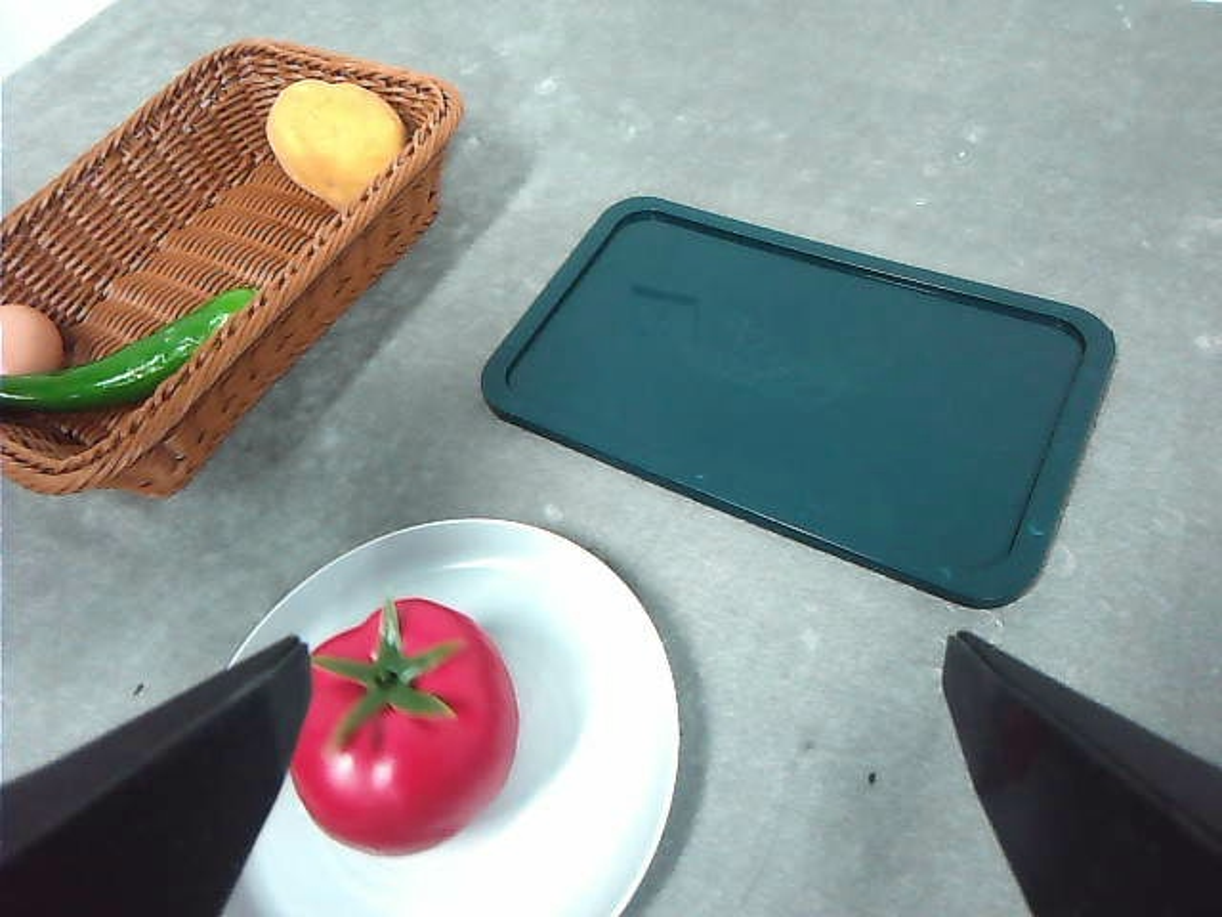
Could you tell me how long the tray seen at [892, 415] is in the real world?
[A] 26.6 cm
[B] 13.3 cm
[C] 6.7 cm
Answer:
[A]
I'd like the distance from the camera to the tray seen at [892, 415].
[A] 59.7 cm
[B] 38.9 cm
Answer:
[B]
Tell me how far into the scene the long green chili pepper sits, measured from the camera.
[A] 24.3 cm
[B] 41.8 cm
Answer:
[B]
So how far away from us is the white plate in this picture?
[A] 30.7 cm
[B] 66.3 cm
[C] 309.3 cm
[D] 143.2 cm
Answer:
[A]
